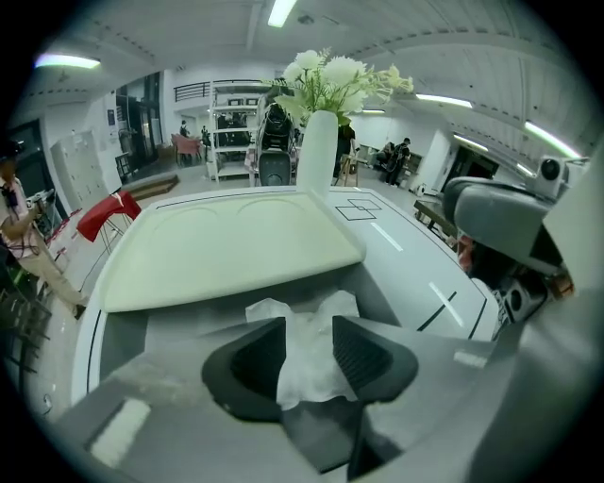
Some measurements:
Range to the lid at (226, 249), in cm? 10.9cm.
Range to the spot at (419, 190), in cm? 318.8cm.
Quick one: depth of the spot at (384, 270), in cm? 21.5cm.
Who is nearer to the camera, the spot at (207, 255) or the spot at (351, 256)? The spot at (207, 255).
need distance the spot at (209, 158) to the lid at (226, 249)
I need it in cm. 321.4cm.
